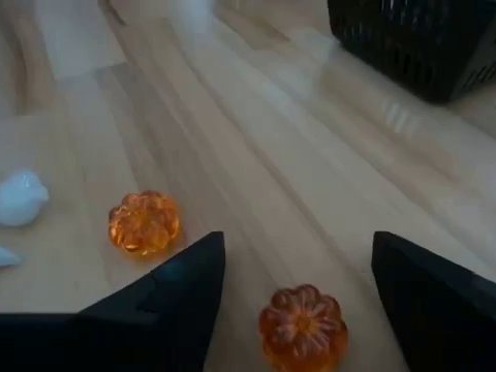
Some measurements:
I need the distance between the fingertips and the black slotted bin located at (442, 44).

Around 10.4 cm.

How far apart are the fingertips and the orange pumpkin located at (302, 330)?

Around 2.9 cm.

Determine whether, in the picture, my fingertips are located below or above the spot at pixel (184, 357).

Above.

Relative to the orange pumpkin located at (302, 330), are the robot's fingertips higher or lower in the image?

Higher.

